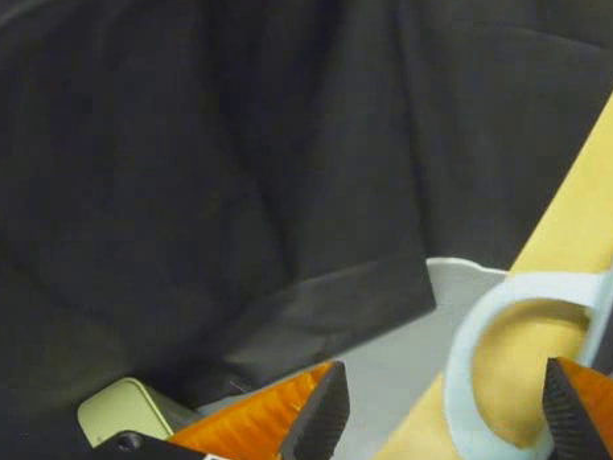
[request] Taking depth into account, what's the distance between pixel (249, 198) and pixel (246, 91)? (Unit: cm) Round it.
[reply] 18
[request] Tell me the distance from the viewpoint to pixel (156, 127). (Unit: cm) Round it.
[reply] 47
[request] Of pixel (214, 251) and pixel (246, 91), which lies nearer to the camera?
[reply] pixel (246, 91)
[request] Find the distance between pixel (305, 156) and pixel (529, 370). (Unit: cm) Round it.
[reply] 50
[request] What's the distance from my viewpoint to pixel (305, 156)? (Unit: cm) Round it.
[reply] 63
